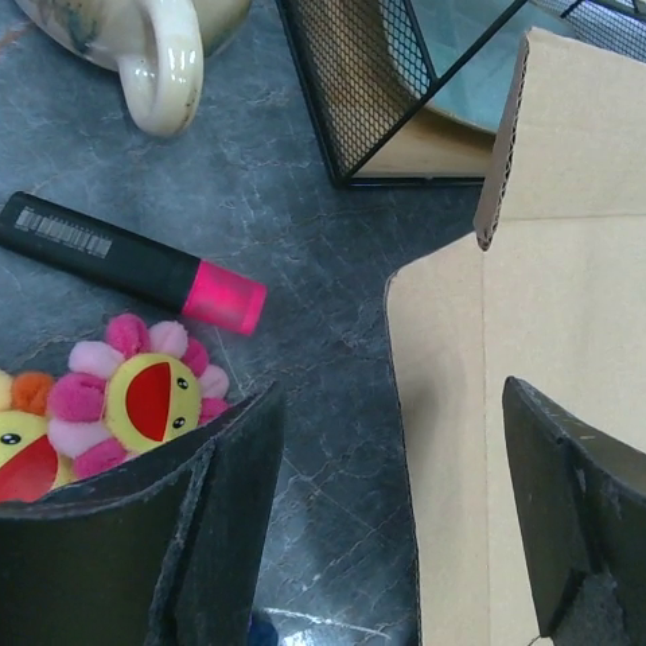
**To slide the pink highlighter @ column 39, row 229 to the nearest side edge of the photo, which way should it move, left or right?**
Left

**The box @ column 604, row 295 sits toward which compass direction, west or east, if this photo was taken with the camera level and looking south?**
West

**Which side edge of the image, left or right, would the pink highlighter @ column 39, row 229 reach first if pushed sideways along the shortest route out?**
Left

